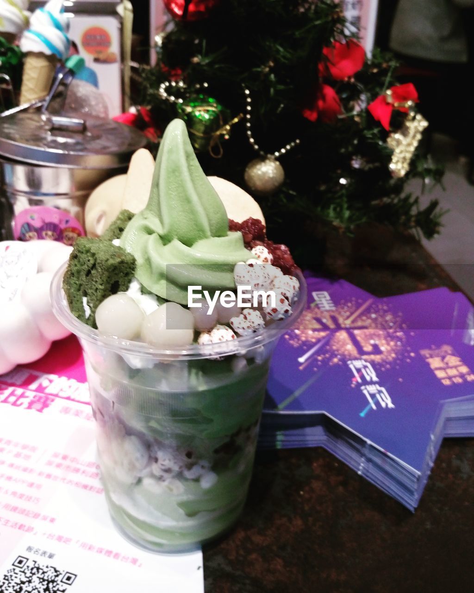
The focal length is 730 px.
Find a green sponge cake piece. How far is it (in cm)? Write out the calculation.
Position in the image: (96, 275)
Endpoints: (74, 315), (112, 243)
Apparent span = √((112 − 74)² + (315 − 243)²) = 81 px
True span ≈ 3.2 cm
Depth = focal length × true span ÷ apparent span = 730 × 3.2 ÷ 81 = 28.8 cm
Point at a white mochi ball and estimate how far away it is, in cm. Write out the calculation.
Position in the image: (169, 326)
Endpoints: (141, 331), (194, 322)
Apparent span = √((194 − 141)² + (331 − 322)²) = 54 px
True span ≈ 2.0 cm
Depth = focal length × true span ÷ apparent span = 730 × 2.0 ÷ 54 = 27.0 cm
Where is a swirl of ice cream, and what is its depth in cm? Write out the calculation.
Position in the image: (182, 226)
Endpoints: (173, 121), (186, 302)
Apparent span = √((186 − 173)² + (302 − 121)²) = 181 px
True span ≈ 7.6 cm
Depth = focal length × true span ÷ apparent span = 730 × 7.6 ÷ 181 = 30.7 cm
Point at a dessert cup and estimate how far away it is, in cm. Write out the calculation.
Position in the image: (177, 428)
Endpoints: (174, 350), (177, 549)
Apparent span = √((177 − 174)² + (549 − 350)²) = 199 px
True span ≈ 8.3 cm
Depth = focal length × true span ÷ apparent span = 730 × 8.3 ÷ 199 = 30.4 cm
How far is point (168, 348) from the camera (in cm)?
27.6
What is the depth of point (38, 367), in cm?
43.0
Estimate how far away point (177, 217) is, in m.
0.306
